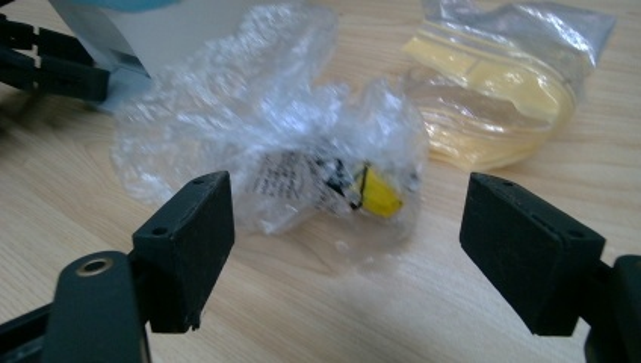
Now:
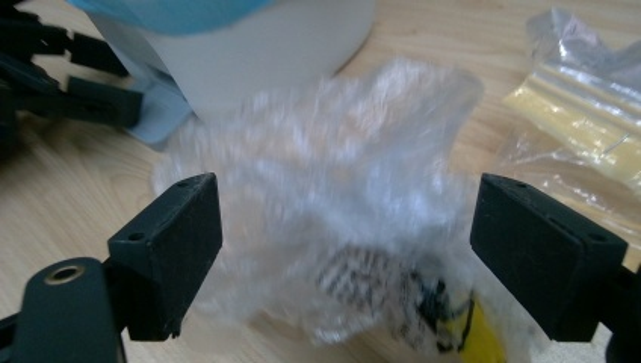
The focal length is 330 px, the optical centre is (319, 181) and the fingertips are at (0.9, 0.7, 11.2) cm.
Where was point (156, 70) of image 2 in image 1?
[119, 54]
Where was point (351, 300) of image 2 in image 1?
[280, 193]
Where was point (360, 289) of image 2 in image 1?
[284, 183]
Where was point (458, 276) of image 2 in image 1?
[351, 154]
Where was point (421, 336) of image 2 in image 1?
[335, 201]
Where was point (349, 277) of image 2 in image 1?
[274, 177]
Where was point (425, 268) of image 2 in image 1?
[324, 154]
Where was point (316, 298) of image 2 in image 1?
[258, 201]
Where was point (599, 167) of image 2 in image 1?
[462, 83]
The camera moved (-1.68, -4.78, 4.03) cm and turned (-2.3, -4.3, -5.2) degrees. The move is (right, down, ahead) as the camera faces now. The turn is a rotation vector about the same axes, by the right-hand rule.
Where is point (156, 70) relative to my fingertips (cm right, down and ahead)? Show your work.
Match in image 1: (119, 54)
Lens distortion: small
Corrected for the turn = (119, 54) rotated by (2.3, 4.3, 5.2) degrees = (161, 28)
Shift in y = 28 − 70 = -42 px
Pixels from centre = 28 − 181 = -153 px
Depth = (focal length × move down − pixels from centre × move ahead) ÷ shift = (330 × (-4.78) − (-153) × 4.03) ÷ (-42) = (-1577.4 − (-616.59)) ÷ (-42) = -960.81 ÷ (-42) = 22.9 cm
Right of the camera ≈ -11.5 cm
Down from the camera ≈ -7.8 cm
From the fingertips = (right, down, depth) − fingertips = (-11.5, -7.8, 22.9) − (0.9, 0.7, 11.2) = (-12.4, -8.5, 11.7) cm
Is that point where the fingertips would close? no
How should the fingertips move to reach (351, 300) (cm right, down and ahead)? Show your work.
Match in image 1: (280, 193)
Lens distortion: small
Corrected for the turn = (280, 193) rotated by (2.3, 4.3, 5.2) degrees = (305, 177)
Shift in y = 177 − 300 = -123 px
Pixels from centre = 177 − 181 = -4 px
Depth = (focal length × move down − pixels from centre × move ahead) ÷ shift = (330 × (-4.78) − (-4) × 4.03) ÷ (-123) = (-1577.4 − (-16.12)) ÷ (-123) = -1561.28 ÷ (-123) = 12.7 cm
Right of the camera = (x − centre x) × depth ÷ focal length = (351 − 319) × 12.7 ÷ 330 = 1.2 cm
Down from the camera = (y − centre y) × depth ÷ focal length = (300 − 181) × 12.7 ÷ 330 = 4.6 cm
From the fingertips = (right, down, depth) − fingertips = (1.2, 4.6, 12.7) − (0.9, 0.7, 11.2) = (0.3, 3.9, 1.5) cm
Is that point where the fingertips would close? no
